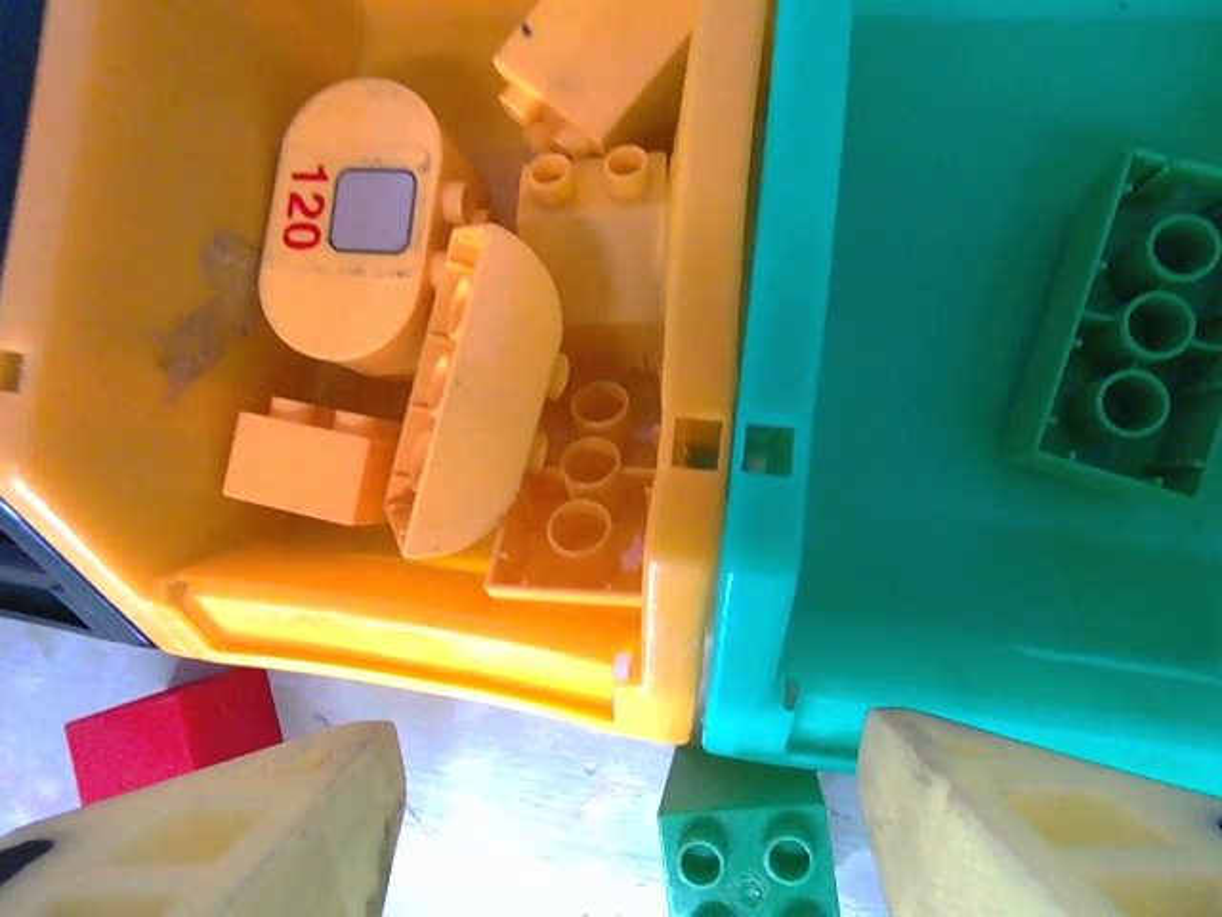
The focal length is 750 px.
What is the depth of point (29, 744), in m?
0.210
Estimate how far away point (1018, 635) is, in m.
0.165
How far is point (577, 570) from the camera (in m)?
0.143
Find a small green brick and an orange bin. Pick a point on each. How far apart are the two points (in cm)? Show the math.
Small green brick: at (745, 826), depth ≈ 13.8 cm
Orange bin: at (138, 348), depth ≈ 13.9 cm
Gap in the image plane ≈ 14.5 cm
Depth gap = 13.9 − 13.8 = 0.1 cm
Distance = √(gap in the image plane² + depth gap²) = √(14.5² + 0.1²) = 14.5 cm
